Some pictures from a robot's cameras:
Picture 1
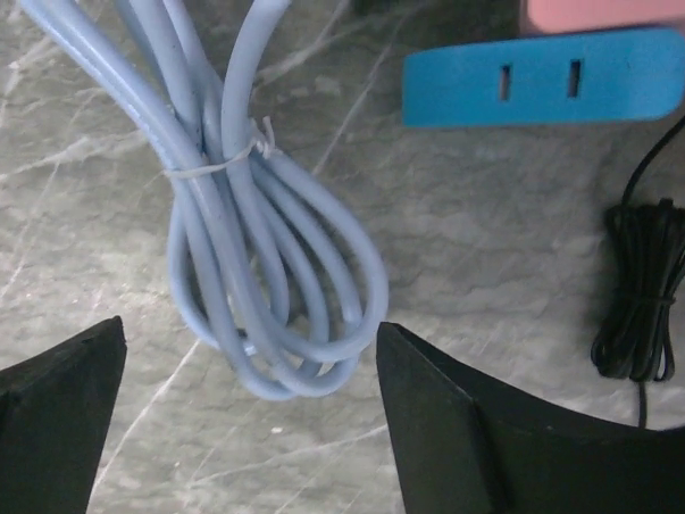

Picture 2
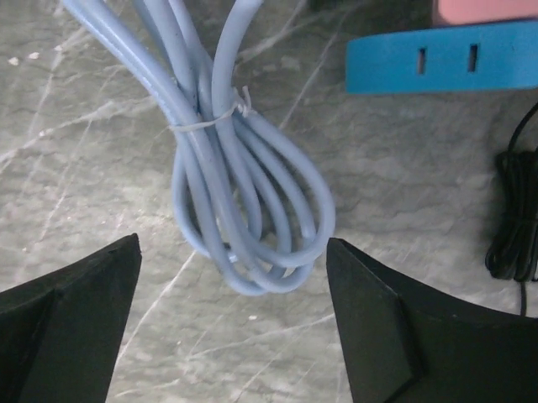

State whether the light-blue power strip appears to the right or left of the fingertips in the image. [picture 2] Right.
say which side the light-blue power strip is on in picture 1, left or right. Right.
